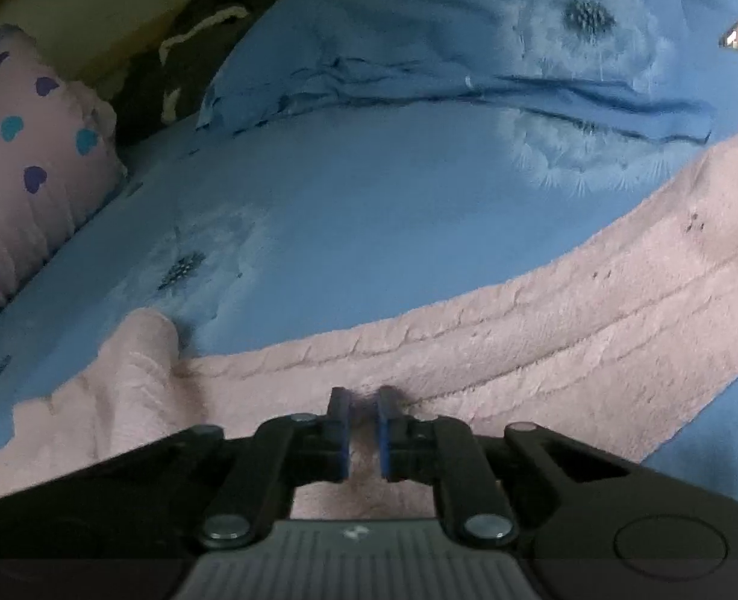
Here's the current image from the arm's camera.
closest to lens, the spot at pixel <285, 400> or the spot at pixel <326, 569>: the spot at pixel <326, 569>
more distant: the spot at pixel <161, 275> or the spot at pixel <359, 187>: the spot at pixel <161, 275>
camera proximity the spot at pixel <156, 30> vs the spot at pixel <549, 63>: the spot at pixel <549, 63>
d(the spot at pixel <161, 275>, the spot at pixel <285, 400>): 20.7 cm
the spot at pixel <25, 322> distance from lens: 49.5 cm
